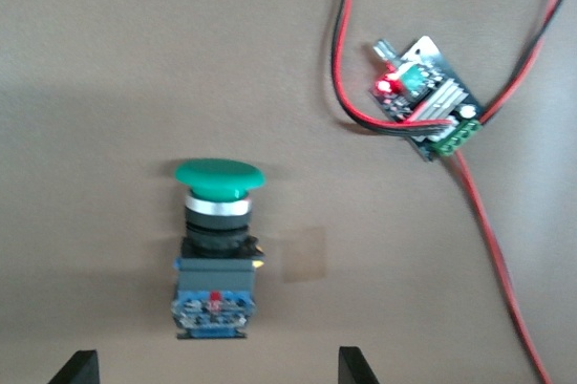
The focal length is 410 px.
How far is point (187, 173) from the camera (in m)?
0.17
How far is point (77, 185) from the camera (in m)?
0.18
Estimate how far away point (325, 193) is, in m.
0.20
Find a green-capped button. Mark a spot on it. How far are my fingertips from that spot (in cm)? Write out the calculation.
Where the fingertips would meet: pixel (221, 357), depth ~ 16.4 cm
Green-capped button: pixel (218, 180), depth ~ 16.4 cm
Ahead = object depth - fingertip depth = 16.4 - 16.4 = 0.0 cm
Right of the fingertips ~ -0.1 cm
Down from the fingertips ~ -7.2 cm
Total distance = sqrt(ahead**2 + right**2 + down**2) = sqrt(0.0**2 + (-0.1)**2 + (-7.2)**2) = 7.2 cm
